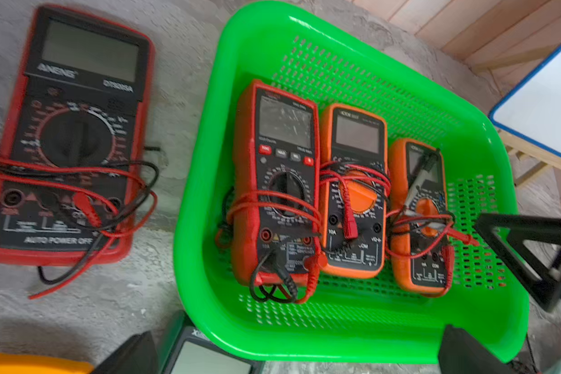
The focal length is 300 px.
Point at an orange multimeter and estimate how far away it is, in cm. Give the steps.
Pixel: (352, 206)
Opposite edges: (352, 277), (355, 108)
Span in pixels = √((355 - 352)² + (277 - 108)²) = 169 px
Actual span ≈ 16.9 cm
Depth = focal length · actual span / span in pixels = 300 · 16.9 / 169 = 30.0 cm
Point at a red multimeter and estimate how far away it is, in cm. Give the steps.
Pixel: (276, 156)
Opposite edges: (271, 284), (278, 88)
Span in pixels = √((278 - 271)² + (284 - 88)²) = 196 px
Actual span ≈ 16.4 cm
Depth = focal length · actual span / span in pixels = 300 · 16.4 / 196 = 25.1 cm
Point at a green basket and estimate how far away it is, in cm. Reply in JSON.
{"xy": [361, 321], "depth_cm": 26.1}
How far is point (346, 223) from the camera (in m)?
0.295
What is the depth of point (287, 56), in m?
0.296
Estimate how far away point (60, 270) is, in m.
0.229
